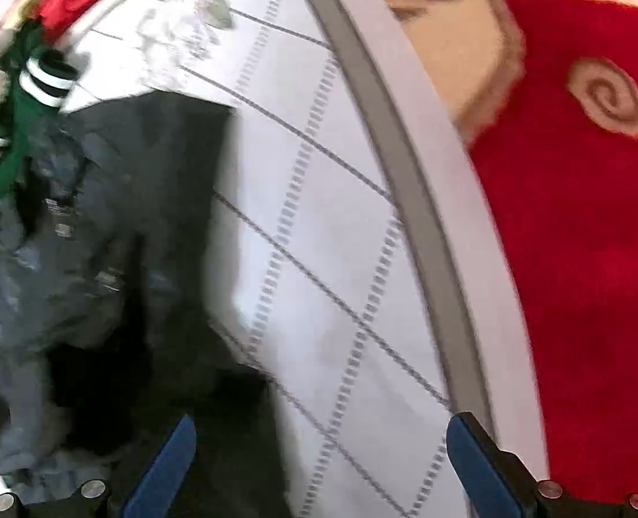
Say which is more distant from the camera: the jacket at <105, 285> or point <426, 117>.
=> the jacket at <105, 285>
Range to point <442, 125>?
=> 13.5 cm
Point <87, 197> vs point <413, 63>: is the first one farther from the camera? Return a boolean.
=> true
